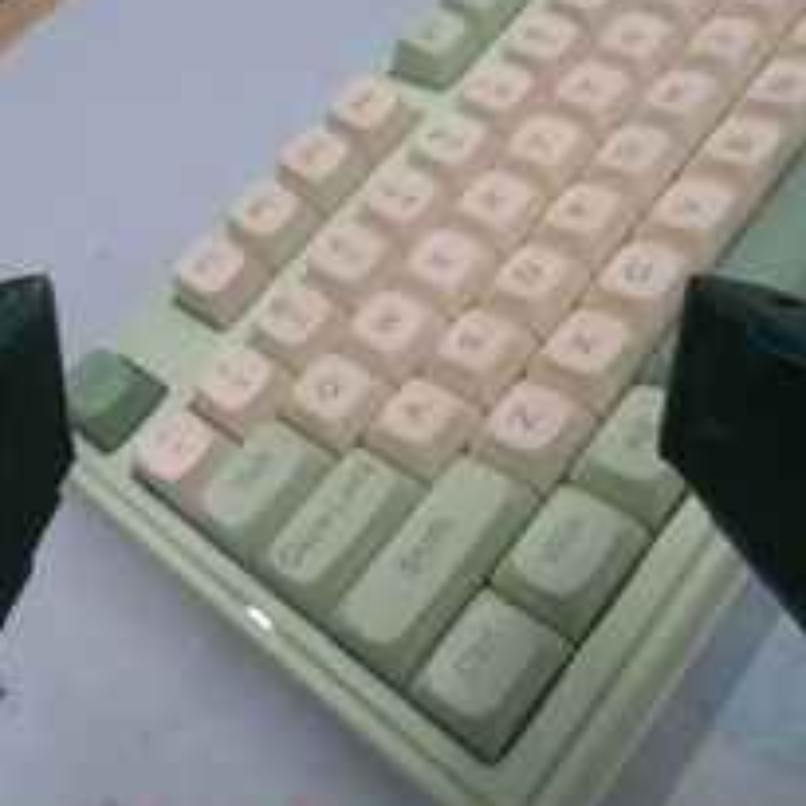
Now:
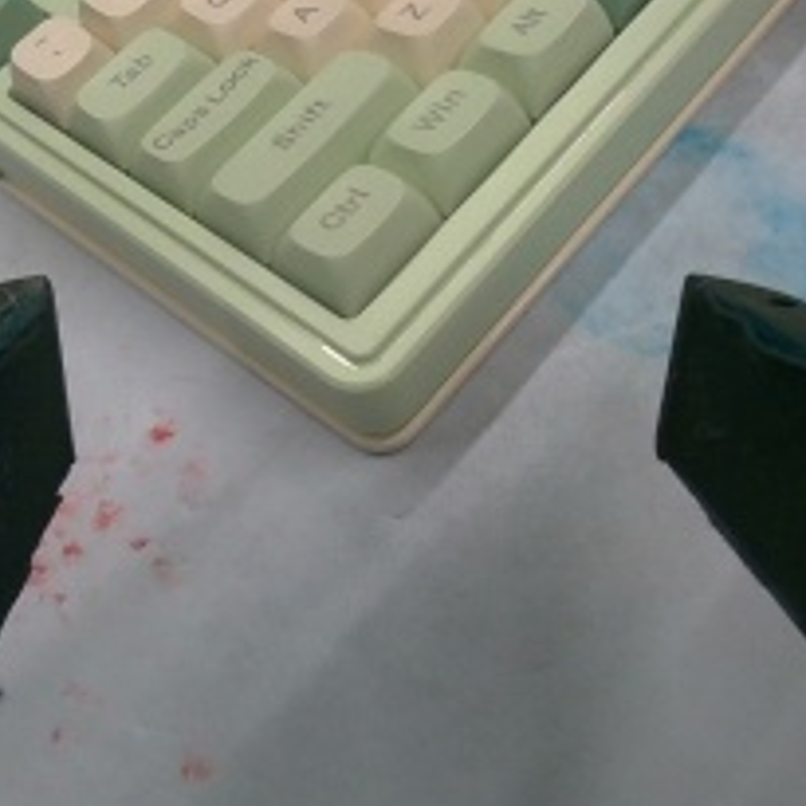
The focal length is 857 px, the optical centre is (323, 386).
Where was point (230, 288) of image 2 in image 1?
[367, 717]
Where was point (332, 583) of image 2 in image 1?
out of view
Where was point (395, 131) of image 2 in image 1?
[520, 558]
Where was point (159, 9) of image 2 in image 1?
[273, 397]
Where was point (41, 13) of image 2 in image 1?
[161, 389]
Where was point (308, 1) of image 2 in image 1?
[417, 397]
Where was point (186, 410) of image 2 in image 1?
out of view
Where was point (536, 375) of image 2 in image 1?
[678, 792]
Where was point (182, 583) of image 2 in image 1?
out of view
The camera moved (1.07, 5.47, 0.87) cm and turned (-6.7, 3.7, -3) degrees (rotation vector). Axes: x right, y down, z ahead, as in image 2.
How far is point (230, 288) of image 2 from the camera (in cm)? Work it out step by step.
In image 1: (367, 717)
Lens distortion: small
With the camera's turn undone = (367, 717) rotated by (6.7, -3.7, 3) degrees = (297, 607)
Shift in y = 607 − 288 = 319 px
Pixels from centre = 607 − 386 = 221 px
Depth = (focal length × move down − pixels from centre × move ahead) / shift = (857 × 5.47 − 221 × 0.87) / 319 = (4687.79 − 192.27) / 319 = 4495.52 / 319 = 14.1 cm
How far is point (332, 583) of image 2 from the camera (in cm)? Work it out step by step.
In image 1: out of view, so can't triangulate
Depth by eye ≈ 13.4 cm
